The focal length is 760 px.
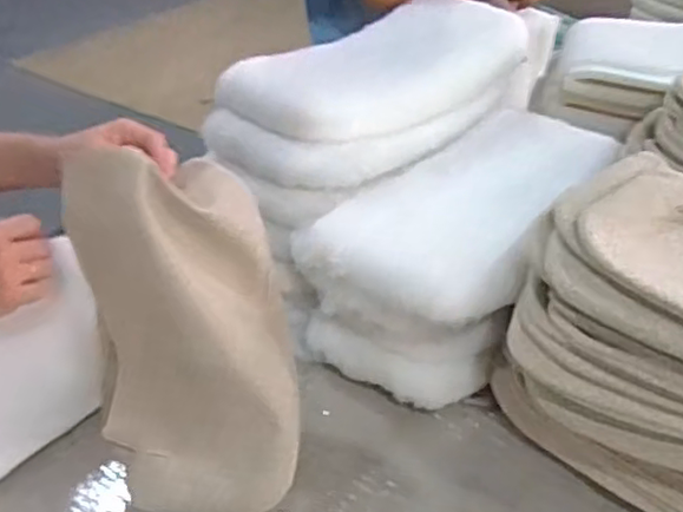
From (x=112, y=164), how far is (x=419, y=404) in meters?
0.441

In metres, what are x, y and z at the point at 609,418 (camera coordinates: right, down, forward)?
(0.246, 0.149, 0.693)

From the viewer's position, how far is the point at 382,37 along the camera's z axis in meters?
1.052

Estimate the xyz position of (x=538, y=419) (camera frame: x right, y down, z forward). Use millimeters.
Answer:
(219, 181, 837)

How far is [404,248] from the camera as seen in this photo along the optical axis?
77.5 cm

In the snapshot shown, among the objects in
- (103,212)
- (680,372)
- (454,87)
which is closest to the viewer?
(680,372)

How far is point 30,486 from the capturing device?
851mm

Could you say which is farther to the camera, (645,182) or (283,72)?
(283,72)

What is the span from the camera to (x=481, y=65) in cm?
104.1

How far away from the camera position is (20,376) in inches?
33.79

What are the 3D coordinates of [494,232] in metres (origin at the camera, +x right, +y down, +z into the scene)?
(0.167, -0.025, 0.823)

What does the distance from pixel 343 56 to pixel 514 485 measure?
578 millimetres

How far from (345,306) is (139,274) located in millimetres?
227

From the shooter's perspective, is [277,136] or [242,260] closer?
[242,260]

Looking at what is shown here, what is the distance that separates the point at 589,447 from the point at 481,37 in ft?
1.879

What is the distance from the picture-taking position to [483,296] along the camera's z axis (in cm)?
76.4

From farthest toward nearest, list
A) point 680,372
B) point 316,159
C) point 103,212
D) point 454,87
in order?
point 454,87, point 316,159, point 103,212, point 680,372

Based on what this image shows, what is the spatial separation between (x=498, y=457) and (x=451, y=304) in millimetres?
206

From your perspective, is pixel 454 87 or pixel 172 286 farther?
pixel 454 87

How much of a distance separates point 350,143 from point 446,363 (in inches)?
11.50

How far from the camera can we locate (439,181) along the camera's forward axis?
0.933 metres

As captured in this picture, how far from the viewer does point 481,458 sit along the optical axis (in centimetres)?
84.2

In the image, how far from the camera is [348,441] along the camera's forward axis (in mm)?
899
